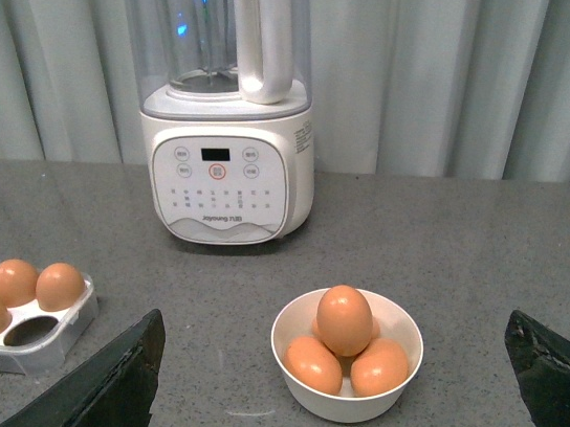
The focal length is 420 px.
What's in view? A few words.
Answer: Brown eggs, bowl, egg holder, white appliance, grey curtain
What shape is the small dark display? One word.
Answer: Rectangular
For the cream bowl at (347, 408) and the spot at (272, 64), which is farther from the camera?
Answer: The spot at (272, 64) is the farther one.
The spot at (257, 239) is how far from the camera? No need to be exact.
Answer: Maybe 19 inches.
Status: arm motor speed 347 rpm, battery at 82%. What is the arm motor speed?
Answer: The arm motor speed is 347 rpm.
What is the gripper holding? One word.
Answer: Nothing
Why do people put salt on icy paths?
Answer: Salt lowers the freezing point of water, so it helps the ice melt.
